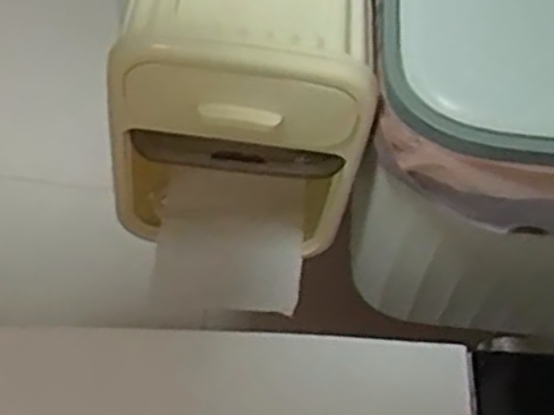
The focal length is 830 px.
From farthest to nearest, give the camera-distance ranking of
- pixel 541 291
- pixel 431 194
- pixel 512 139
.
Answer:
1. pixel 541 291
2. pixel 431 194
3. pixel 512 139

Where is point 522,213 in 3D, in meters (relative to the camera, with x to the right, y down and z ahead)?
(0.147, 0.004, 0.496)

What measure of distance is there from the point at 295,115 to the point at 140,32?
0.102 meters

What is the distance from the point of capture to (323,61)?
46.7 centimetres

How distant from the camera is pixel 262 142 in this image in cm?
51.9

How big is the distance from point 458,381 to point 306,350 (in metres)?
0.090

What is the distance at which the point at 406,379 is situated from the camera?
484 millimetres

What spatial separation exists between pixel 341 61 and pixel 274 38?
41mm

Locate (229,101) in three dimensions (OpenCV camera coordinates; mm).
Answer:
(-28, -62, 477)

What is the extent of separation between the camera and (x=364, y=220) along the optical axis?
0.586m

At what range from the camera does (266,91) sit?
18.65 inches

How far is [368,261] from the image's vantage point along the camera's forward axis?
0.627m

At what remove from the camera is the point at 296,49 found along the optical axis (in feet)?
1.537

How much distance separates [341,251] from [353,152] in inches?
5.32

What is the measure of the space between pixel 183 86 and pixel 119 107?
52 mm

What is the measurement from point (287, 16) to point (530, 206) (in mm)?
183

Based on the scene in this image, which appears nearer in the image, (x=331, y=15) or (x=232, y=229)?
(x=331, y=15)

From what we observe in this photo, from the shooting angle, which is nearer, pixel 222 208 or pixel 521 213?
pixel 521 213

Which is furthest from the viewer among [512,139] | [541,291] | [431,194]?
[541,291]

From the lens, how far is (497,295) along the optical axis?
24.81 inches

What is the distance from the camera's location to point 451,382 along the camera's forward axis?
0.479 metres

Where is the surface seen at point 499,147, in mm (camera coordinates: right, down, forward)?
(125, -34, 465)

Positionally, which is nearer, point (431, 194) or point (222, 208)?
point (431, 194)
